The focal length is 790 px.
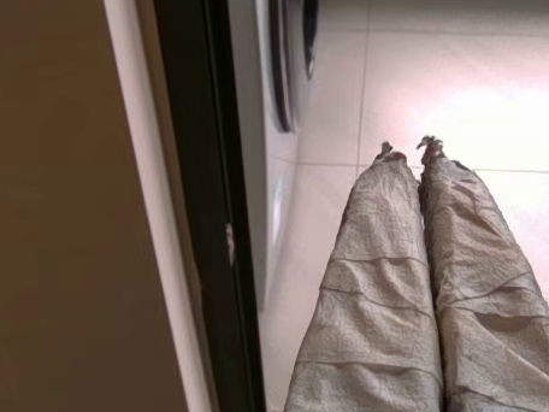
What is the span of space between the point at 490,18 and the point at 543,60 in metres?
0.264

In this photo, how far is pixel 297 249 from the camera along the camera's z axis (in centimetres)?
161.0

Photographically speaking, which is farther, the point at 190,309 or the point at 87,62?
the point at 190,309

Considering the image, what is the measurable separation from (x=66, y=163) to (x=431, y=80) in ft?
5.301

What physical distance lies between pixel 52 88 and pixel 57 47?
3.5cm

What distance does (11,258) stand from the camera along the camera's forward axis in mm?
688

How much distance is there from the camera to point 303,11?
141.6 centimetres

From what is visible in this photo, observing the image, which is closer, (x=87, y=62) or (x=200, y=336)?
(x=87, y=62)

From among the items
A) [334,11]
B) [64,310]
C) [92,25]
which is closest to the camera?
[92,25]

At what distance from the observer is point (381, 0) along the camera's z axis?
7.932 ft

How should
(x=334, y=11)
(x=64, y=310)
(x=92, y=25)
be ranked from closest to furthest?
(x=92, y=25) → (x=64, y=310) → (x=334, y=11)

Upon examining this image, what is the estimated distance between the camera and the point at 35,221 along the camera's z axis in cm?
65.4

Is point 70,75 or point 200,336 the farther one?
point 200,336

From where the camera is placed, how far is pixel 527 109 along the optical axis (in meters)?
1.947

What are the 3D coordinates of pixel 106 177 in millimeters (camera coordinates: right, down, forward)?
(-127, -21, 612)

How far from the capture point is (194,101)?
2.190ft

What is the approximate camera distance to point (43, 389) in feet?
2.677

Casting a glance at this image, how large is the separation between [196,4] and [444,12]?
6.167 feet

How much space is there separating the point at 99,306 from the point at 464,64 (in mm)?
1635

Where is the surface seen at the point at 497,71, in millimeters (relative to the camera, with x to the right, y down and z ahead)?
(609, -366, 2092)

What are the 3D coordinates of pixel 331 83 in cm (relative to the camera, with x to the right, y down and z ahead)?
(15.5, -32.7, 209.7)

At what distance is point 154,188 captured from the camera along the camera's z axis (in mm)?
665

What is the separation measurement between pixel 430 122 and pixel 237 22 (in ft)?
3.603
